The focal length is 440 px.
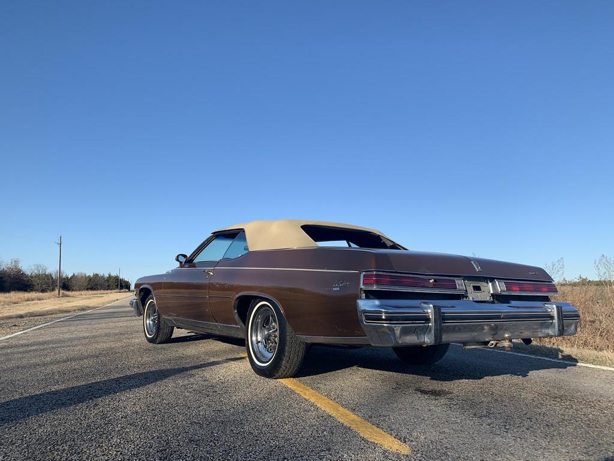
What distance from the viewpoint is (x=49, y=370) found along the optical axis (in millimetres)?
4688

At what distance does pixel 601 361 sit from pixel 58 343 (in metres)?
7.58

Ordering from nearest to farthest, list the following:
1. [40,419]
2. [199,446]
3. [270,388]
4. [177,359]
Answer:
[199,446] < [40,419] < [270,388] < [177,359]

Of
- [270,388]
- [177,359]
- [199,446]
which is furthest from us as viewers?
[177,359]

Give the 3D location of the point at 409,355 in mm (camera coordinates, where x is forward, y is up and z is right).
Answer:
(4887, -1382, 1137)

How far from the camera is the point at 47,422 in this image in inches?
115

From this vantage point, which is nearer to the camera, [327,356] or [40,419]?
[40,419]

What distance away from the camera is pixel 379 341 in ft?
10.3

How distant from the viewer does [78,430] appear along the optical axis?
2.73 meters

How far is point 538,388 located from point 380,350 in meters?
2.39

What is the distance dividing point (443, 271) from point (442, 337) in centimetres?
59

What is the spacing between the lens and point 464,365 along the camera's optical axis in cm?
479

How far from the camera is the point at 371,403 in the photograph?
3.26 m

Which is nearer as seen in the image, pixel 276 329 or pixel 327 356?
pixel 276 329

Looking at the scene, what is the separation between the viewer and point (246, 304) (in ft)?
15.4

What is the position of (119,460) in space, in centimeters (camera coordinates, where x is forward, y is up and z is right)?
(228, -118, -97)

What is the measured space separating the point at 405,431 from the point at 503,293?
1768mm

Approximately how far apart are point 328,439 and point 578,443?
139cm

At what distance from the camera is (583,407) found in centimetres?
320

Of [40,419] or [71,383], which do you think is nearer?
[40,419]

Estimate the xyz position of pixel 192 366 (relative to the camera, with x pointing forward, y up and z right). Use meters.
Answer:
(4.73, -1.45, -1.22)

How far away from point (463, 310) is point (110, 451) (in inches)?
100

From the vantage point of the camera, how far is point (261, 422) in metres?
2.84
